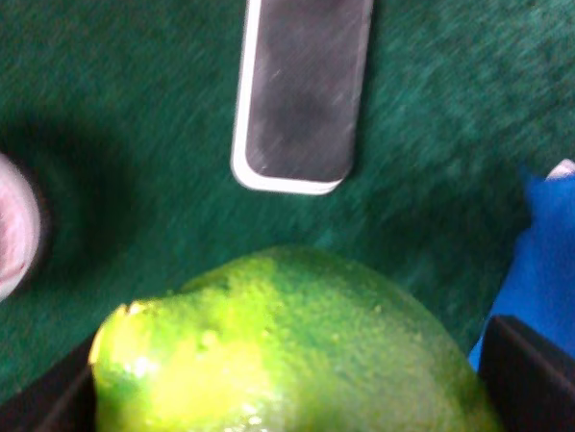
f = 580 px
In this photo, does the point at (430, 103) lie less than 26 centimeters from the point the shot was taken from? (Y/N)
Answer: N.
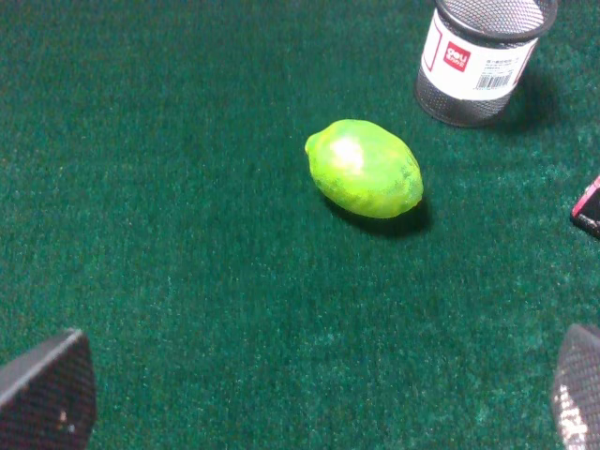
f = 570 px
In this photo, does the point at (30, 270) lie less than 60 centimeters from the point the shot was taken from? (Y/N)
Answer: Y.
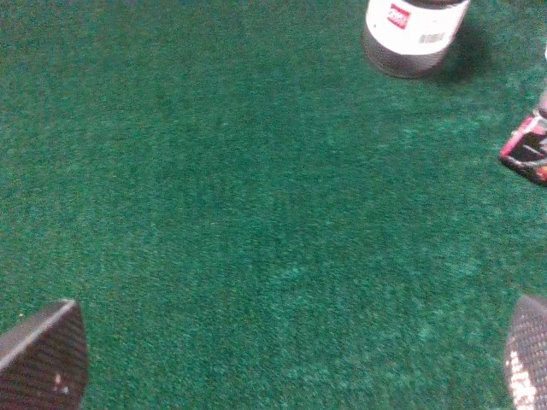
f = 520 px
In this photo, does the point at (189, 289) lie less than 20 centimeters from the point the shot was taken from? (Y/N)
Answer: N.
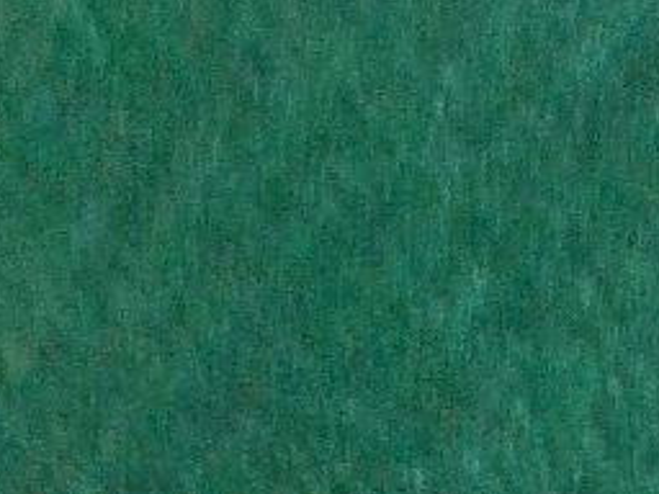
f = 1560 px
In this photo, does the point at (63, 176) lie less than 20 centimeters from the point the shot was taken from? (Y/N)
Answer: N.
